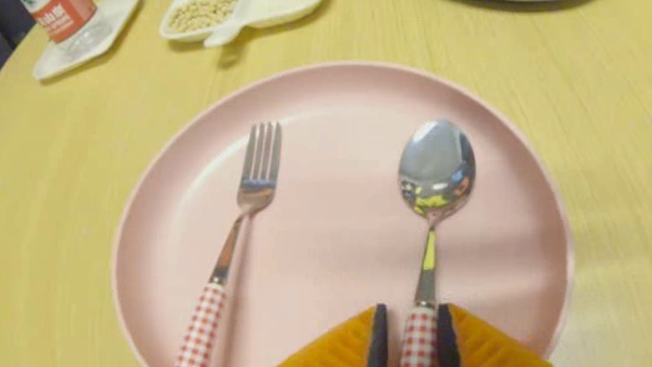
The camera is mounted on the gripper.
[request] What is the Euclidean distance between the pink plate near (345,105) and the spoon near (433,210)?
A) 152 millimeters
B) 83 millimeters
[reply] B)
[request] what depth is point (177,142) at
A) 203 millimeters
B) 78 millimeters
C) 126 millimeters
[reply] A)
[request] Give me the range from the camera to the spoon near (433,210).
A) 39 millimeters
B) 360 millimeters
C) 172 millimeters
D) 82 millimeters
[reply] C)
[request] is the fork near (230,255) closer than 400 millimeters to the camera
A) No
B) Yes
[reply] B)
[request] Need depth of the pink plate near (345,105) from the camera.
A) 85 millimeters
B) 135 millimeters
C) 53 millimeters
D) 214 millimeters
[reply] D)
